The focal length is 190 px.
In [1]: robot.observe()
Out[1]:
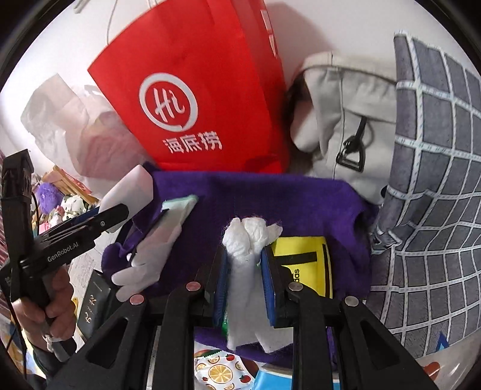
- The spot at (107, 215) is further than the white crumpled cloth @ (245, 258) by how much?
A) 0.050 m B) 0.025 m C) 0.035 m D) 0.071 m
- C
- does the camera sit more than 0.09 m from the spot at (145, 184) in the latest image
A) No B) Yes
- B
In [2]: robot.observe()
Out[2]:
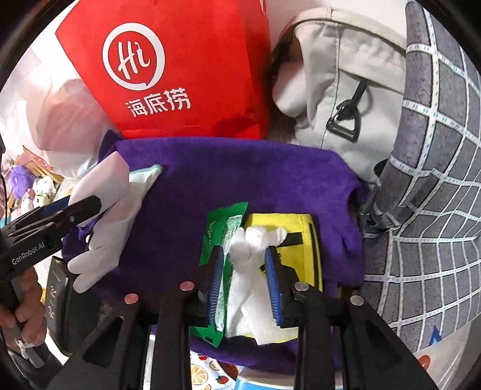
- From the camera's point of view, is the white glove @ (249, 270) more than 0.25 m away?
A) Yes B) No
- B
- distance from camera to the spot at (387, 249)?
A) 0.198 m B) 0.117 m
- B
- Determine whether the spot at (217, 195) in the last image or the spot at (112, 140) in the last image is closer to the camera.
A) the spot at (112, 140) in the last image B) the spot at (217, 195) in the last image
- B
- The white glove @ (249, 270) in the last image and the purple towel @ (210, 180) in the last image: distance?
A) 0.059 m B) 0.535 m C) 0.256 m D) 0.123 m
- D
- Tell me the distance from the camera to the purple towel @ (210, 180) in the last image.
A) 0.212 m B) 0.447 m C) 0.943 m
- A
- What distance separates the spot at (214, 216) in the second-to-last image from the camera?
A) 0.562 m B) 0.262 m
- B
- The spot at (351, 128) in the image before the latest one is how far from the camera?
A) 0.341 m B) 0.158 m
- B
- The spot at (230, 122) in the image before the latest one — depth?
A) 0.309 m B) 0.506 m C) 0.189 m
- C
